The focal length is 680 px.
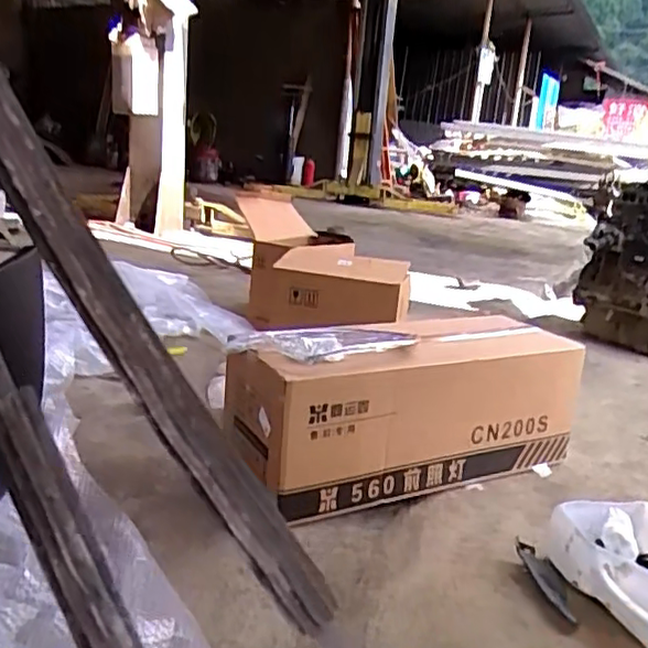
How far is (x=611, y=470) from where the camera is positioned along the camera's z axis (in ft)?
5.08

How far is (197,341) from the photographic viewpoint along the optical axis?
2.18m

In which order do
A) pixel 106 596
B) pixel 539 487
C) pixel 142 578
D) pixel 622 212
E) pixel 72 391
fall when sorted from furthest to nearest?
1. pixel 622 212
2. pixel 72 391
3. pixel 539 487
4. pixel 142 578
5. pixel 106 596

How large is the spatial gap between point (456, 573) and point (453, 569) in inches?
0.69

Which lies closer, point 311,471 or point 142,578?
point 142,578

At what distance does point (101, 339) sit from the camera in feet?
0.41

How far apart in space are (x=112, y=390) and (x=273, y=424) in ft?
2.15

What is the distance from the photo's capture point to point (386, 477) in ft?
4.29

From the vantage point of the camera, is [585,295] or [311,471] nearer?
[311,471]

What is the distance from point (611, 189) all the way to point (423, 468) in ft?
5.41

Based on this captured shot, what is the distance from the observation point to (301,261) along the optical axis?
1.92 meters

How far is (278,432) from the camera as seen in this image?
1244 millimetres

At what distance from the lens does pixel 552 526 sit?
1.16 m

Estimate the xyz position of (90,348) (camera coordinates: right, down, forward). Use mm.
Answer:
(-600, 64, 1744)

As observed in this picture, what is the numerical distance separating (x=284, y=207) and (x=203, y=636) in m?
1.81

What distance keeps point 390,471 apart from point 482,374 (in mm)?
267

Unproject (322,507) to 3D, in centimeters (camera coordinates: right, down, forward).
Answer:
(-0.3, 33.7, 124.7)

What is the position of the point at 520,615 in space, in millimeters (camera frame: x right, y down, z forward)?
(314, 466, 1084)

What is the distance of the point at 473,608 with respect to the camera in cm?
109.9

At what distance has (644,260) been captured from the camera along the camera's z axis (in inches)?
96.93

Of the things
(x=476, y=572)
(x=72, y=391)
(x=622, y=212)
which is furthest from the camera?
(x=622, y=212)

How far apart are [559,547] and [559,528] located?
0.03 metres

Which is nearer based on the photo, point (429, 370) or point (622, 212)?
point (429, 370)
